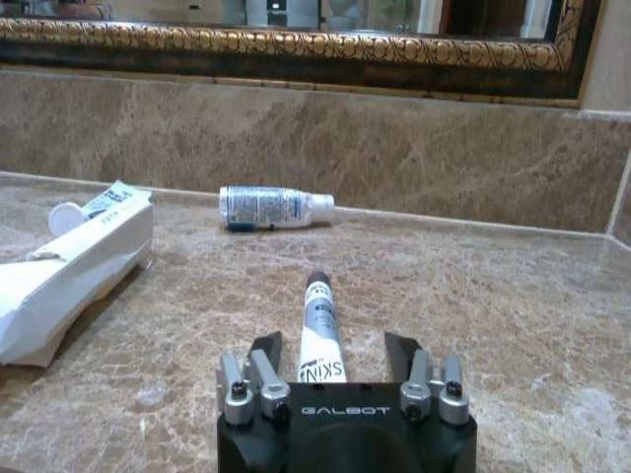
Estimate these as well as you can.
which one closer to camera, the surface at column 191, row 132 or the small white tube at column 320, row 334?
small white tube at column 320, row 334
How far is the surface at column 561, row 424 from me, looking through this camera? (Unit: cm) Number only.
18.6
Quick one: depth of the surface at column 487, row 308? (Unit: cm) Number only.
27.8
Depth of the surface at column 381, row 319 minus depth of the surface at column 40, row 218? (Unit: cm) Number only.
-13.2
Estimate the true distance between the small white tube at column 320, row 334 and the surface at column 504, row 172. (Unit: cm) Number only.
35.4
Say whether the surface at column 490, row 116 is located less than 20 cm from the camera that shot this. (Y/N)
N
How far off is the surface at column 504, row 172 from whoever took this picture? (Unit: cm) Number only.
43.4
